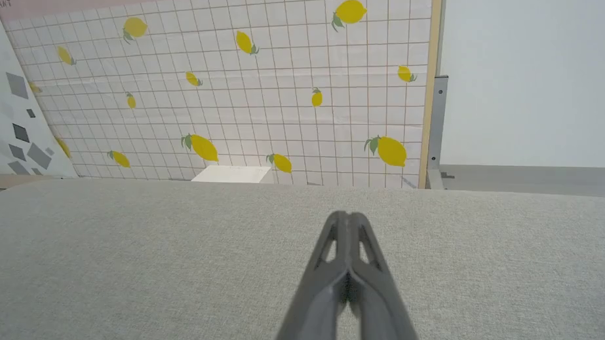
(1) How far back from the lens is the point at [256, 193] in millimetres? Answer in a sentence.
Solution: I'd estimate 454 mm.
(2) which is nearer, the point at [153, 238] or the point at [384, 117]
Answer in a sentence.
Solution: The point at [153, 238] is nearer the lens.
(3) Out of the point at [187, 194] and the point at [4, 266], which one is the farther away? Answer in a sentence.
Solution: The point at [187, 194] lies farther out.
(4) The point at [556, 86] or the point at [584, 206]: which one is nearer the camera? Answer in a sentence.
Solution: The closer one is the point at [584, 206].
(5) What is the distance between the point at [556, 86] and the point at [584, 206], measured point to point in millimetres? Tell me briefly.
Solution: roughly 745 mm
